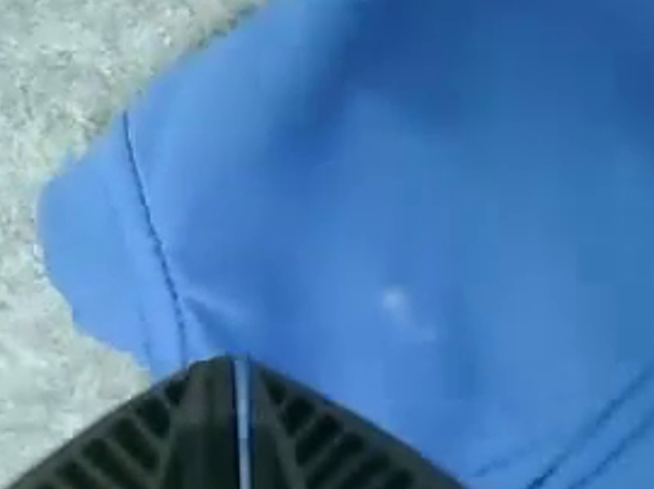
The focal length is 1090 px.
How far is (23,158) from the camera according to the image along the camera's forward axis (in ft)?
0.845

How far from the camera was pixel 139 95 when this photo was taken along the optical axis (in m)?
0.228

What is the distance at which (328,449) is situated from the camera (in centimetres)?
11.3

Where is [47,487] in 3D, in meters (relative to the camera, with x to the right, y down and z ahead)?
(-0.027, 0.023, 0.105)

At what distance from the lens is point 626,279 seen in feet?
0.702

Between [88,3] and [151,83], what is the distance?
3.8 cm

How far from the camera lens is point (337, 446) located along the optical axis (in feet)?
0.372

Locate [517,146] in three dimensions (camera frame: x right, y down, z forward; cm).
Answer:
(3.8, -2.0, 21.8)

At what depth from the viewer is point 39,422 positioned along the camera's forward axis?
0.838 ft

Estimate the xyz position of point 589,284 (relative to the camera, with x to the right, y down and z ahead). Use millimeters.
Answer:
(51, 8, 214)

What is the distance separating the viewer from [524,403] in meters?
0.211

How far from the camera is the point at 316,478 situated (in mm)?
110

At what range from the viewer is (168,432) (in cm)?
11.8
